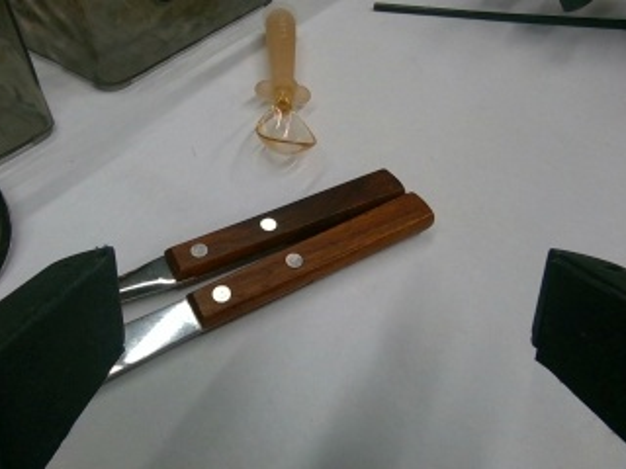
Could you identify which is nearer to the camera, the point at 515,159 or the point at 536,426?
the point at 536,426

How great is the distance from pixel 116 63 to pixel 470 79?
20.0 cm

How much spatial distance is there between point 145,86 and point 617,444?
239mm

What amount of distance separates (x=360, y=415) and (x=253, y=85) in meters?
0.17

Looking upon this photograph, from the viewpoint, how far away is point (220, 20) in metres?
0.25

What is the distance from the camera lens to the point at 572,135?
0.783 ft

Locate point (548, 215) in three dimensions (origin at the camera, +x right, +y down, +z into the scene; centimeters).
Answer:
(10.5, -0.8, 19.6)

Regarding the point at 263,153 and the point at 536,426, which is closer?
the point at 536,426

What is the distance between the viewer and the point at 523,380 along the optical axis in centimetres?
14.4

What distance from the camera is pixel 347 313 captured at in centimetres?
14.9

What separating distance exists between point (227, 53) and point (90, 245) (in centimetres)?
14.4

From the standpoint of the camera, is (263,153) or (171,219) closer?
(171,219)

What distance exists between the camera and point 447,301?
15.8 cm

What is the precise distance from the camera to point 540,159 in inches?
8.71

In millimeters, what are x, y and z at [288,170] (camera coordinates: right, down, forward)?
(-11, -28, 188)

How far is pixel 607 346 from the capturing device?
0.227 feet

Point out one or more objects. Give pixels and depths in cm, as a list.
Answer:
- knives [323,247]: 15.2 cm

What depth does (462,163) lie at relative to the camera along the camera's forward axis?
210 millimetres
